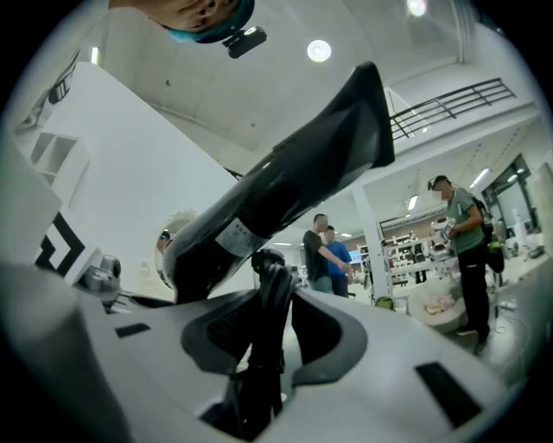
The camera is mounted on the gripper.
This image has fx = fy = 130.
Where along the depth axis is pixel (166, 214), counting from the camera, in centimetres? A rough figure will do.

Around 79 centimetres

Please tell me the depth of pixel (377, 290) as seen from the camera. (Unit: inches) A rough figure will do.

Around 68 inches

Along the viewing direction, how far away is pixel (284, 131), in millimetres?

Around 3622 millimetres

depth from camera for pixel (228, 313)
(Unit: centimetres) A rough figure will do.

Around 6 centimetres

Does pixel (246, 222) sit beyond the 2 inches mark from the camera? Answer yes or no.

Yes

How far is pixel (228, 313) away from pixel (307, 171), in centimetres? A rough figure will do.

Around 10 centimetres

